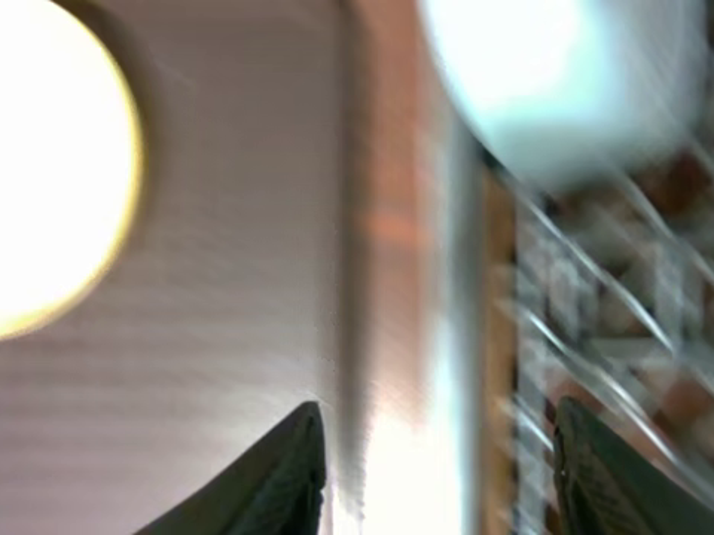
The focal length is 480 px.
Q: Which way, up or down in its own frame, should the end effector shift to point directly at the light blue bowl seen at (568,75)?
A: In the tool frame, pointing straight at the light blue bowl seen at (568,75) requires the gripper to move up.
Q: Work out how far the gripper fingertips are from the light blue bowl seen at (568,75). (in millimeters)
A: Right now, the light blue bowl seen at (568,75) is 111 millimeters from the gripper tips.
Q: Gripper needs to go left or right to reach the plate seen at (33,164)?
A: To line up with the plate seen at (33,164), the gripper must shift left.
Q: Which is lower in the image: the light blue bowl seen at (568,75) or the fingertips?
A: The fingertips are lower in the image.
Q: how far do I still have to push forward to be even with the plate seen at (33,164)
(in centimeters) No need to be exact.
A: The forward offset of the plate seen at (33,164) from the gripper's fingertips along the approach axis is 18 centimeters.
